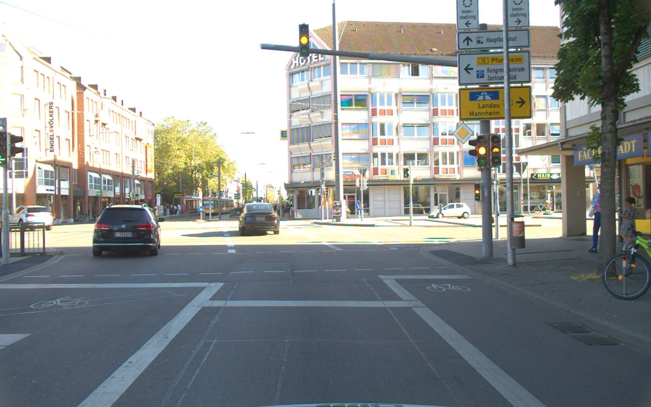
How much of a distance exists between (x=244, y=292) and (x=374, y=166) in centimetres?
5010

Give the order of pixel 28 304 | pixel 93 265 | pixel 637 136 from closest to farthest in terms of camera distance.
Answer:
pixel 28 304 < pixel 93 265 < pixel 637 136

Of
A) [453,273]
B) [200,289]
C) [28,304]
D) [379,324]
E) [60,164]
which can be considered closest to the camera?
[379,324]

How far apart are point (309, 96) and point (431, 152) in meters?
14.5

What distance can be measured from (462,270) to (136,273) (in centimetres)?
699

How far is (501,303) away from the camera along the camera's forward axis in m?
8.28

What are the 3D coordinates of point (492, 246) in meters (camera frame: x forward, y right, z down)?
(17.35, 5.13, 1.38)

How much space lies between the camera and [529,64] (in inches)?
585

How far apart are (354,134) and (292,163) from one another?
26.7 ft

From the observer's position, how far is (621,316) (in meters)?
6.81

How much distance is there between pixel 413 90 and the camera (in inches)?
2321

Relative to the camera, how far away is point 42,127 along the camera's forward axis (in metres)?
60.6

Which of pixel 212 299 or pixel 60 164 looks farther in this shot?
pixel 60 164

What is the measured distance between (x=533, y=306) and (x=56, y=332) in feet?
20.7

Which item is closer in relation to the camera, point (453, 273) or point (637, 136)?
point (453, 273)

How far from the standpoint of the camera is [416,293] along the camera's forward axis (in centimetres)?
901

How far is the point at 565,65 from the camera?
1276 cm

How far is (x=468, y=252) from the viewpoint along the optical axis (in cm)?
1545

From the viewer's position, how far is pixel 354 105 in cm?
5853

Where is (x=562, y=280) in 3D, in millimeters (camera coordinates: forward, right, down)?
(9774, 4139, 1374)

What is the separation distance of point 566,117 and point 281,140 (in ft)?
179

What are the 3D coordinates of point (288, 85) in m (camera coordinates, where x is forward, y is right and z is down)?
(61.91, -4.84, -12.33)

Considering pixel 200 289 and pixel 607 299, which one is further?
pixel 200 289
